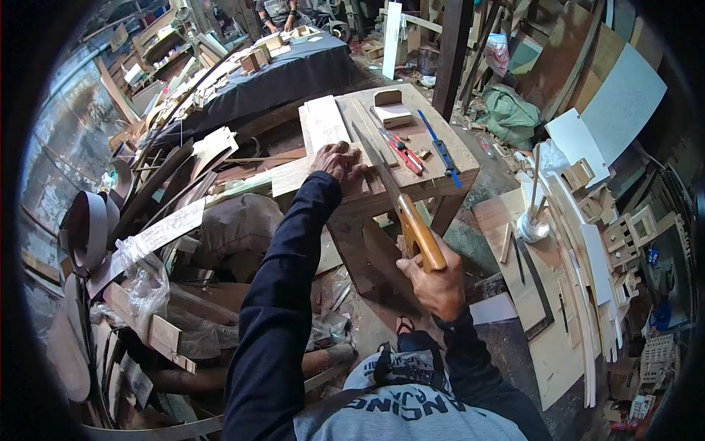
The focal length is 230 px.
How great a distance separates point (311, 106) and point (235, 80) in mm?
1336

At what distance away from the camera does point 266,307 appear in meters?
0.260

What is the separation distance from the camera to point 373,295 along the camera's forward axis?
4.263 ft

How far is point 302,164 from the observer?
0.483 metres

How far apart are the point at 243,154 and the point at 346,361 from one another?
5.856 feet

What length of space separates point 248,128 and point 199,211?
1.456 m

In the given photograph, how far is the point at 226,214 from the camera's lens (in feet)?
3.579

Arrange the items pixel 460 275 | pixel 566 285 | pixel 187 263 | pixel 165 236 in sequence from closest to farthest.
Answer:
pixel 460 275 < pixel 566 285 < pixel 165 236 < pixel 187 263

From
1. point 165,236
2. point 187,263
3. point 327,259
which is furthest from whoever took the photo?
point 327,259

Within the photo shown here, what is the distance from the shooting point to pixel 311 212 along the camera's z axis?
363 millimetres

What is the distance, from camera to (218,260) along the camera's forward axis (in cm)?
109.5

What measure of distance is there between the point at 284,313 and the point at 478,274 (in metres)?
1.396

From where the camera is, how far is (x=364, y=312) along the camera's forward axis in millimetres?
1297

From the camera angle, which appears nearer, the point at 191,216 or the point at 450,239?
the point at 191,216

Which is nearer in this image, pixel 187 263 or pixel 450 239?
pixel 187 263

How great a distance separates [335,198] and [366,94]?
0.447 metres

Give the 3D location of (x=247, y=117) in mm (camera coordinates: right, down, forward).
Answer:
(-984, -931, 1540)

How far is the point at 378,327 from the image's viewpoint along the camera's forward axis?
1244 millimetres

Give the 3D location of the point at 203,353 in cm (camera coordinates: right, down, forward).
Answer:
(-57.7, 44.6, 55.3)

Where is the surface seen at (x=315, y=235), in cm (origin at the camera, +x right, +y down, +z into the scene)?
(-8.1, 1.1, 36.2)

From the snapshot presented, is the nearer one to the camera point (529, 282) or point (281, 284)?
point (281, 284)

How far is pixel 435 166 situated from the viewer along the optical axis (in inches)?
19.53

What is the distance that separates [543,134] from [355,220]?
2137mm
